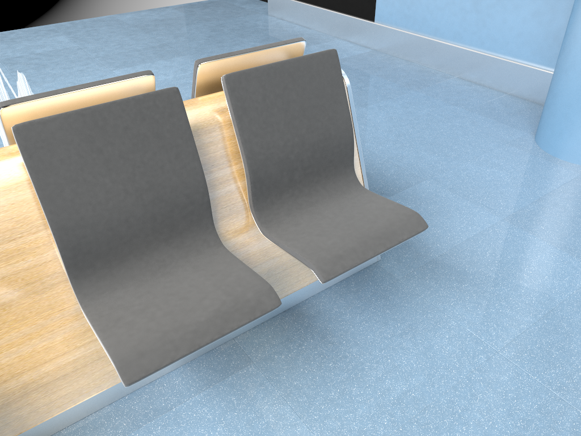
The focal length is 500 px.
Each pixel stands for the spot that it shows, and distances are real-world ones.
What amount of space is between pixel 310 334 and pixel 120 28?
494 cm

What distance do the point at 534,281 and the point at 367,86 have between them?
2380 millimetres

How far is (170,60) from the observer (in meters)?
4.68

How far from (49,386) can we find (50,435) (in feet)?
0.53

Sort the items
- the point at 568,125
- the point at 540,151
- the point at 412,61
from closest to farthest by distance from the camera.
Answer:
the point at 568,125, the point at 540,151, the point at 412,61

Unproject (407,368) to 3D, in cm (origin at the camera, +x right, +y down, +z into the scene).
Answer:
(41, 53, 177)

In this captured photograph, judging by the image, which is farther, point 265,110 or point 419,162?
point 419,162

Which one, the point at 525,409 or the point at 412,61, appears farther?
the point at 412,61

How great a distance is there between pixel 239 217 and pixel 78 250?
1.88 ft

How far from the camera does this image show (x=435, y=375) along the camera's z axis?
1.75m

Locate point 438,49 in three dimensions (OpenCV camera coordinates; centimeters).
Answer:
(126, -143, 428)

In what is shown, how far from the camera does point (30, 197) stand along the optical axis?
145 cm

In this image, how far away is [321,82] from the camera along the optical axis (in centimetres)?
187

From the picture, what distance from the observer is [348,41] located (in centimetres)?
513

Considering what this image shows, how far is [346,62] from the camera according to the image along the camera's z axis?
15.0ft

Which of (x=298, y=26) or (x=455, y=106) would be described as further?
(x=298, y=26)

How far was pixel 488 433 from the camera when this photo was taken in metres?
1.57

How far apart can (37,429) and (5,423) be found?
0.31 ft

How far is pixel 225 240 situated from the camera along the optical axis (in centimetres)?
182

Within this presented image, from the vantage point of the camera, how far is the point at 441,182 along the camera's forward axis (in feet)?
9.24

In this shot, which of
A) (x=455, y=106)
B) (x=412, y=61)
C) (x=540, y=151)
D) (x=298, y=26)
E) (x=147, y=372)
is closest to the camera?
(x=147, y=372)

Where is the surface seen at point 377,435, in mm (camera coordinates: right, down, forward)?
(271, 677, 1565)

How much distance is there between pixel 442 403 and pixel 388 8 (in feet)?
12.8
